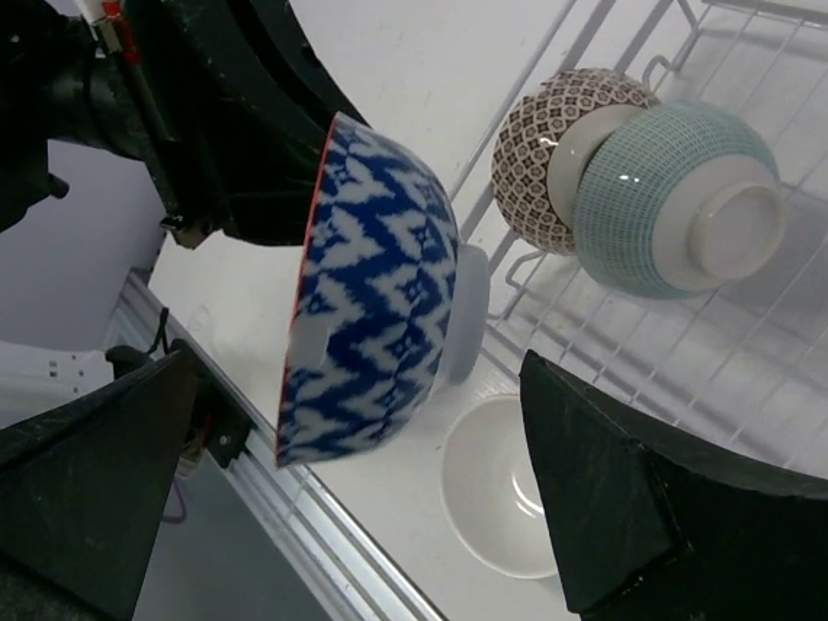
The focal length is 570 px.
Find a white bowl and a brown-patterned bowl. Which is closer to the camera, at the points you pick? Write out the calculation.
White bowl: pixel (490, 493), depth ≈ 42.0 cm
Brown-patterned bowl: pixel (555, 130), depth ≈ 31.5 cm
Comparison: 31.5 < 42.0
Closer to the camera: brown-patterned bowl
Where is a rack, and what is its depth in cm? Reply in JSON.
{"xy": [727, 364], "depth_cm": 35.9}
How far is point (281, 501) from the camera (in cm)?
60.1
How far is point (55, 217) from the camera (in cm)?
78.9
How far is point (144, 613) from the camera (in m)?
0.733
